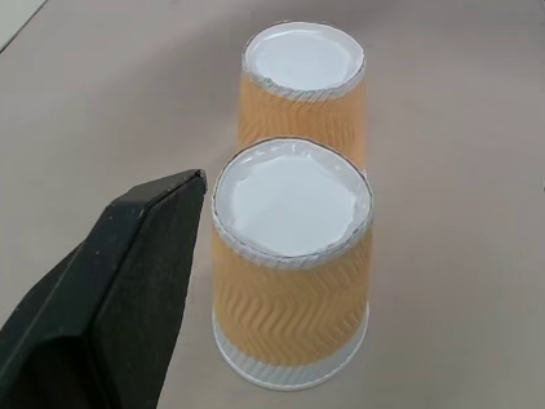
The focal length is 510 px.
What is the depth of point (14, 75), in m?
0.315
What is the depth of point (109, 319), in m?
0.061
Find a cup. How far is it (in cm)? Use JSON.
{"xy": [291, 200], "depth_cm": 15.8}
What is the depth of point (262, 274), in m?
0.151
